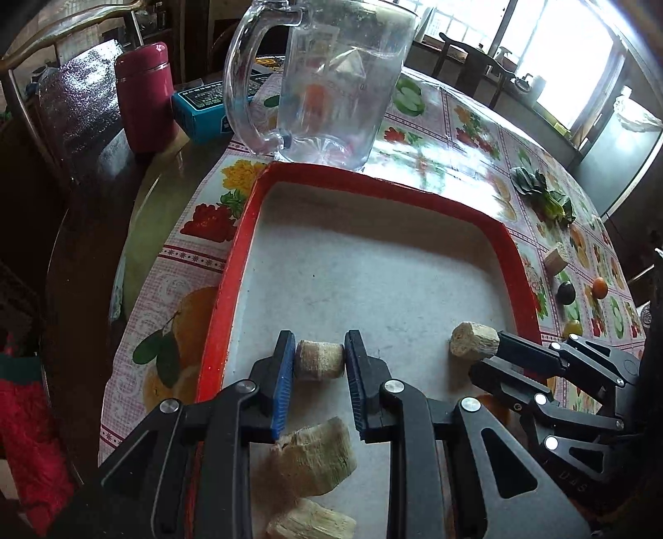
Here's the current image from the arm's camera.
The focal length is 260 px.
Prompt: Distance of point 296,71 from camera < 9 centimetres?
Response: no

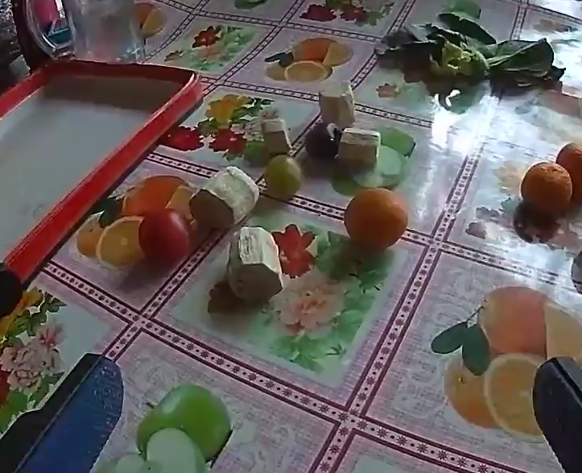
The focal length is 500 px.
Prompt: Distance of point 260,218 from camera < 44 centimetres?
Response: yes

